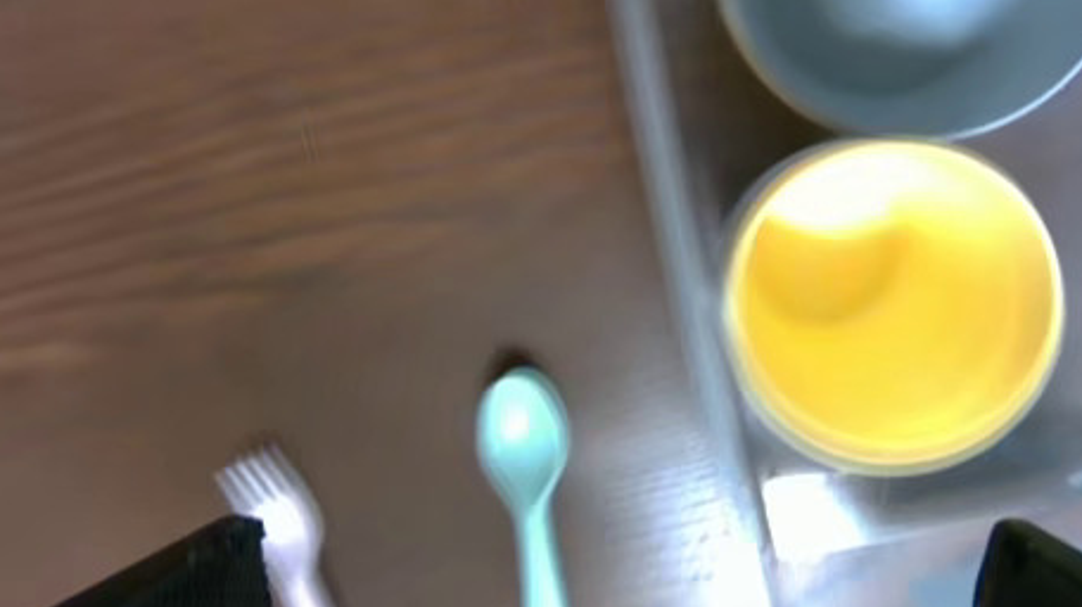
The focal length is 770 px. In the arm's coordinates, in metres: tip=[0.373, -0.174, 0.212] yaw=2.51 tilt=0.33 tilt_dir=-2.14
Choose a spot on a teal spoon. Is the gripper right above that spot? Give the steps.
Teal spoon: pixel (523, 418)
Where the gripper would land: (620, 303)
Gap right in the image ≈ -0.040 m
Gap up in the image ≈ -0.048 m
Image right, in the arm's axes = (cos(yaw), sin(yaw)) = (cos(2.51), sin(2.51)) = (-0.807, 0.590)
Image up, in the arm's axes = (-sin(yaw), cos(yaw)) = (-0.590, -0.807)
Move = gap right × image right + gap up × image up = -0.040 × (-0.807, 0.590) + (-0.048) × (-0.590, -0.807) = (0.061, 0.015) m
Goal = tip + move = (0.373, -0.174) + (0.061, 0.015) = (0.434, -0.159) m
Length of the move = √(0.061² + 0.015²) = 0.063 m
Lined up (within 0.02 m)? 0.063 ≥ 0.02, so no
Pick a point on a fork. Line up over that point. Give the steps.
Fork: pixel (259, 484)
Where the gripper would land: (620, 303)
Gap right in the image ≈ -0.154 m
Gap up in the image ≈ -0.082 m
Image right, in the arm's axes = (cos(yaw), sin(yaw)) = (cos(2.51), sin(2.51)) = (-0.807, 0.590)
Image up, in the arm's axes = (-sin(yaw), cos(yaw)) = (-0.590, -0.807)
Move = gap right × image right + gap up × image up = -0.154 × (-0.807, 0.590) + (-0.082) × (-0.590, -0.807) = (0.173, -0.025) m
Goal = tip + move = (0.373, -0.174) + (0.173, -0.025) = (0.546, -0.199) m
Length of the move = √(0.173² + (-0.025)²) = 0.175 m
Already lined up (within 0.02 m)? 0.175 ≥ 0.02, so no
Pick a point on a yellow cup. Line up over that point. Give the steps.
Yellow cup: pixel (924, 354)
Where the gripper would land: (620, 303)
Gap right in the image ≈ 0.086 m
Gap up in the image ≈ 0.001 m
Image right, in the arm's axes = (cos(yaw), sin(yaw)) = (cos(2.51), sin(2.51)) = (-0.807, 0.590)
Image up, in the arm's axes = (-sin(yaw), cos(yaw)) = (-0.590, -0.807)
Move = gap right × image right + gap up × image up = 0.086 × (-0.807, 0.590) + 0.001 × (-0.590, -0.807) = (-0.070, 0.050) m
Goal = tip + move = (0.373, -0.174) + (-0.070, 0.050) = (0.303, -0.124) m
Length of the move = √((-0.070)² + 0.050²) = 0.086 m
Already lined up (within 0.02 m)? 0.086 ≥ 0.02, so no
